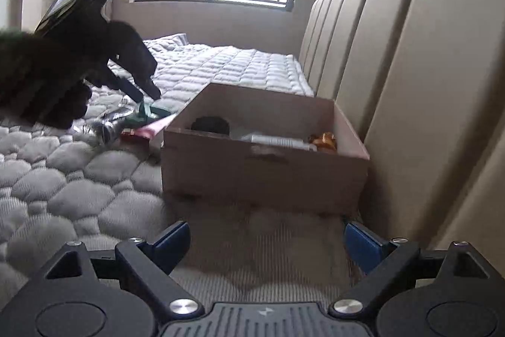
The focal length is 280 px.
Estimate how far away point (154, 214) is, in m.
0.239
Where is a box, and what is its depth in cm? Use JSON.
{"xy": [223, 168], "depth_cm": 25.4}
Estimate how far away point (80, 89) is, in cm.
23.6
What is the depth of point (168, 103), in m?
0.499
